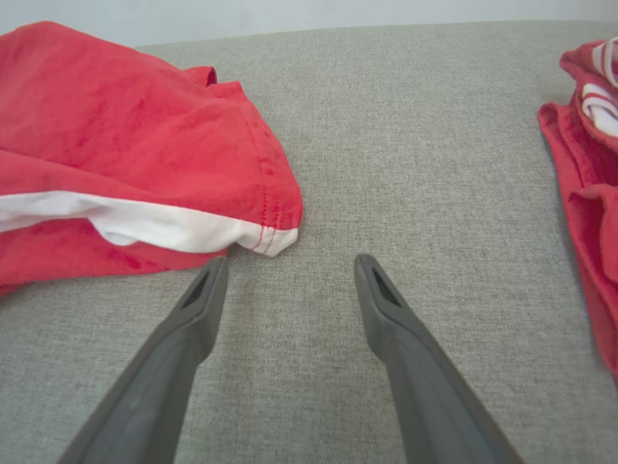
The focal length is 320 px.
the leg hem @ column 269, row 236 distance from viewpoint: 12.5 centimeters.
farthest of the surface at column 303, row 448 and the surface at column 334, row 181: The surface at column 334, row 181.
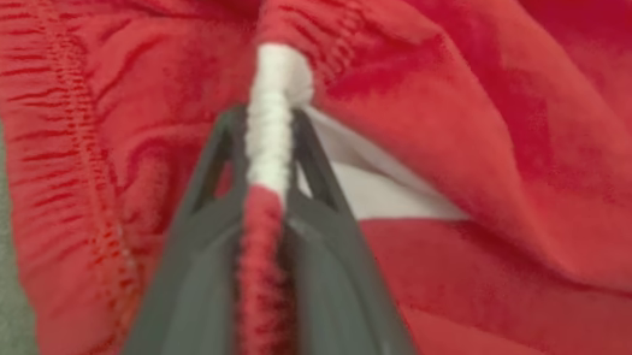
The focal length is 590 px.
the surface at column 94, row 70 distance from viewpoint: 11.0 centimeters.
